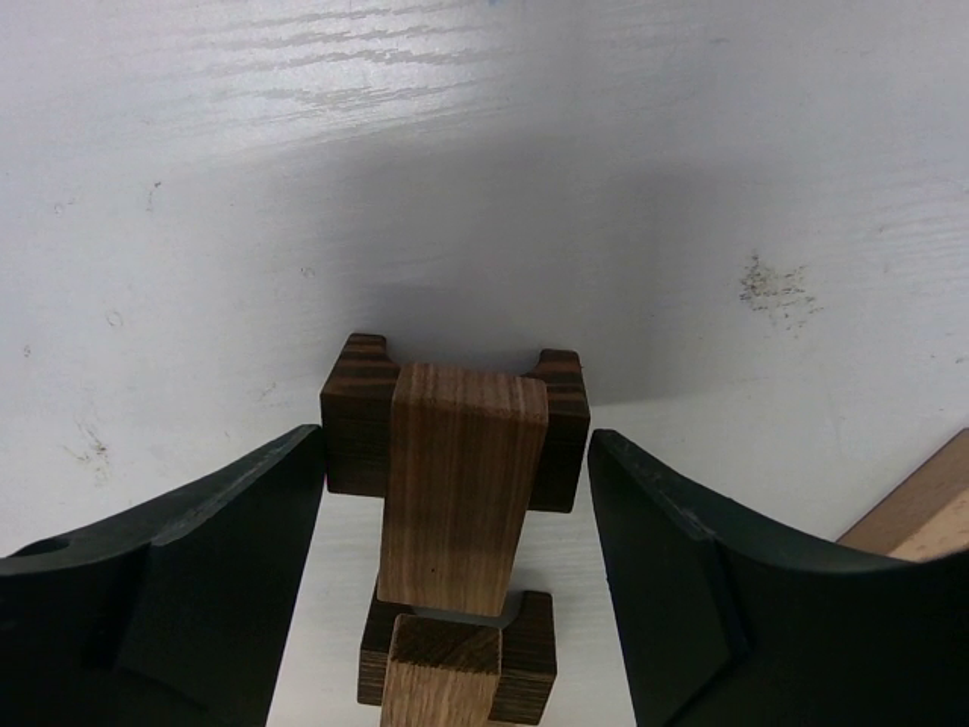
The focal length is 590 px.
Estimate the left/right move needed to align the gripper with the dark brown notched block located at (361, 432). Left by 2.1 centimetres.
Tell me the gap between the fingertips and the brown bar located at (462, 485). 2.7 centimetres.
